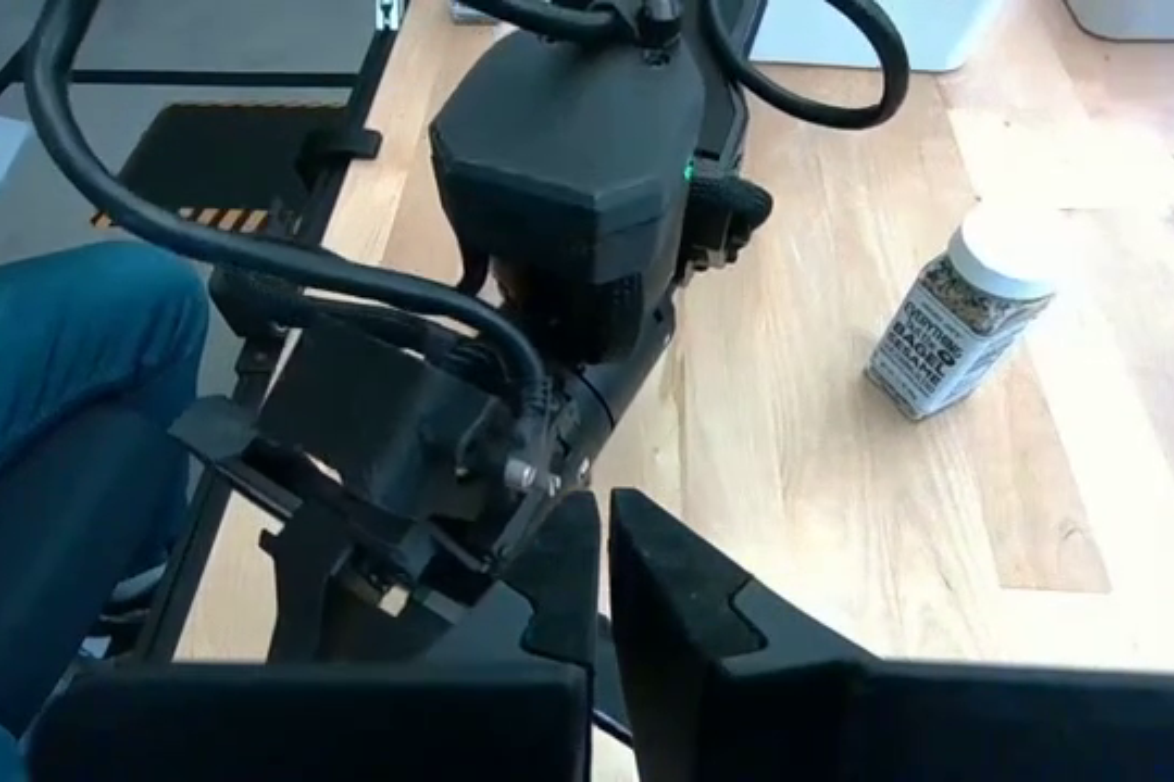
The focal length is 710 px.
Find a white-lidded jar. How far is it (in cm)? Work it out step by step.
Position in the image: (979, 294)
Opposite edges: (926, 266), (1014, 339)
Apparent size = √((1014 - 926)² + (339 - 266)²) = 114 px
True size ≈ 5.1 cm
Distance = focal length · true size / apparent size = 710 · 5.1 / 114 = 31.8 cm
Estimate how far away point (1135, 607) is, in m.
0.306
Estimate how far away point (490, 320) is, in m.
0.158
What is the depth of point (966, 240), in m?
0.289
